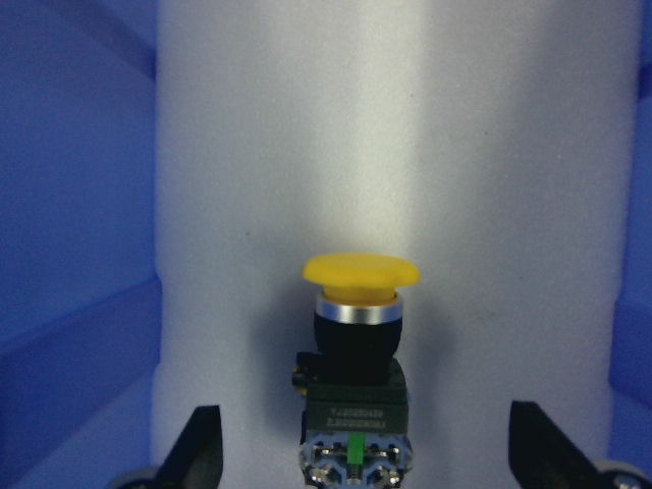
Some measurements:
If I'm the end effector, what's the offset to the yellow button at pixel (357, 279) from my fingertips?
0.3 cm to the left, 4.9 cm up, 1.0 cm back.

